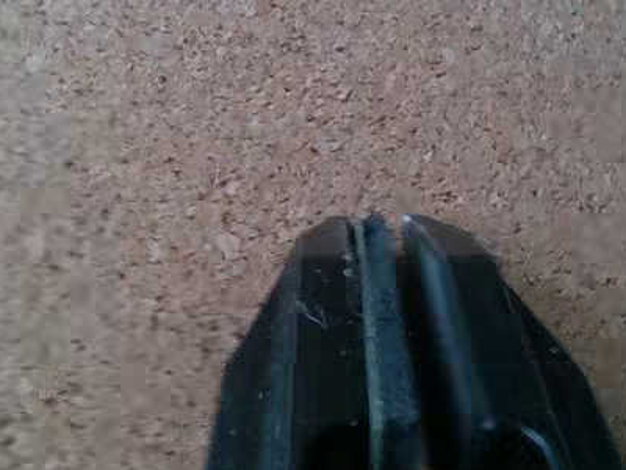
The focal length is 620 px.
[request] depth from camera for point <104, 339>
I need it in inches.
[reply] 4.0 inches.
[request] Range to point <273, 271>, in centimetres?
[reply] 10.5 centimetres.
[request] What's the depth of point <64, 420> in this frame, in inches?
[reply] 3.8 inches.
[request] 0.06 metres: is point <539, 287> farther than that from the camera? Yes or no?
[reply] Yes.
